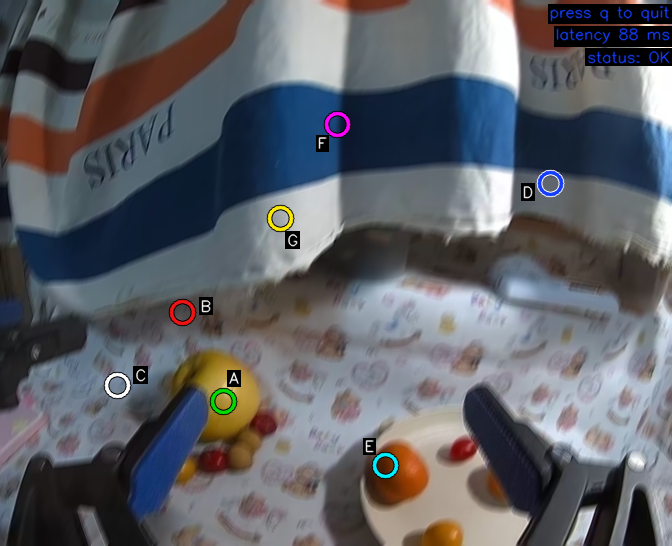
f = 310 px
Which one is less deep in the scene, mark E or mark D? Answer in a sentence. From the camera's viewpoint, the closer of mark E and mark D is mark E.
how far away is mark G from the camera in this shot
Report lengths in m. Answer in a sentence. The range from the camera to mark G is 0.166 m.
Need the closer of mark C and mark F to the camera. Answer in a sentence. Between mark C and mark F, the lens is nearest to mark F.
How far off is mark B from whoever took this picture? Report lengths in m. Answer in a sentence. The camera sees mark B at a depth of 0.313 m.
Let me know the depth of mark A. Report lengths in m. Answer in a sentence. The z-distance from the camera to mark A is 0.224 m.
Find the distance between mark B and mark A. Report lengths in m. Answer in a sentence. The vector from mark B to mark A has a length of 0.134 m.
